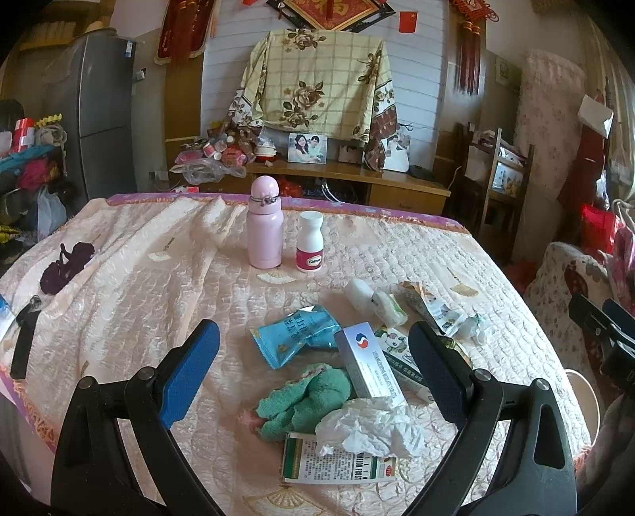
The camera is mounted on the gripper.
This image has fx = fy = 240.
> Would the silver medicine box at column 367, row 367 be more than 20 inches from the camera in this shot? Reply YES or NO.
NO
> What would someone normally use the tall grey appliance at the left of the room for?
It looks like a refrigerator, which is used to keep food and drinks cold.
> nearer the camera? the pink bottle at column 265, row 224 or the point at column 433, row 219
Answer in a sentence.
The pink bottle at column 265, row 224 is closer.
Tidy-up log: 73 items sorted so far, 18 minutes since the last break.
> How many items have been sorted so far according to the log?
73 items
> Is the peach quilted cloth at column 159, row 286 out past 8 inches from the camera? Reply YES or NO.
YES
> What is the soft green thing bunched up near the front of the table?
It is a crumpled piece of green fabric, like a small cloth.
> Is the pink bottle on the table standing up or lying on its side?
The pink bottle is standing upright.
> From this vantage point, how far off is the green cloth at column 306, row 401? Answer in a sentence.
The depth is 8.4 inches.
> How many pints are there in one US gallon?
There are eight pints in one US gallon.
